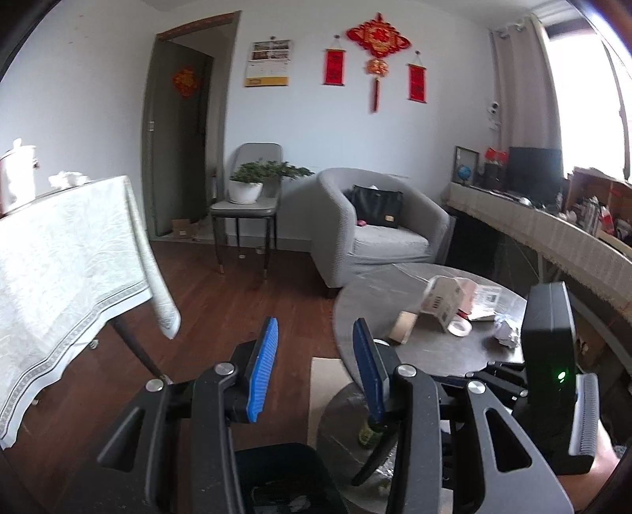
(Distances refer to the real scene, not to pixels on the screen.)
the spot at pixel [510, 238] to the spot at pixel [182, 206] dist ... 2.99 m
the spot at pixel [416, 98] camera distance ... 1.37 m
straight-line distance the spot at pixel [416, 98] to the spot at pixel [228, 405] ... 1.97 m
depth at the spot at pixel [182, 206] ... 2.24 m
